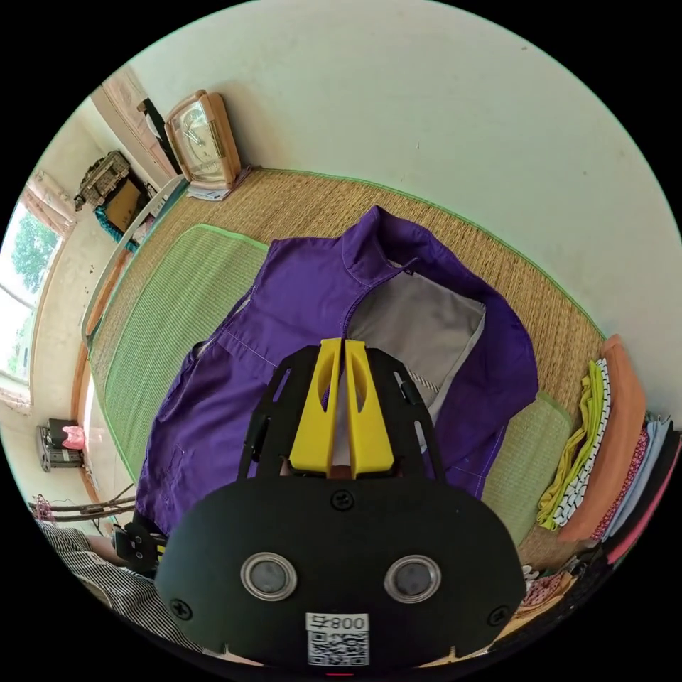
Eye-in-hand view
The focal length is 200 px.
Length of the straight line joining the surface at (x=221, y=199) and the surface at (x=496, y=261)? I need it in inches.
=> 27.2 in
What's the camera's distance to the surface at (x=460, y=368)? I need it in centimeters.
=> 24.4 cm
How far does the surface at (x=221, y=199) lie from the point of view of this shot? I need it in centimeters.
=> 40.9 cm
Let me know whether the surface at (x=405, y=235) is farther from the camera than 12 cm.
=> yes
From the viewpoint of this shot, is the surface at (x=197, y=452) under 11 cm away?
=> no
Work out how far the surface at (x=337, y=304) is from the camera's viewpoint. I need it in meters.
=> 0.274 m
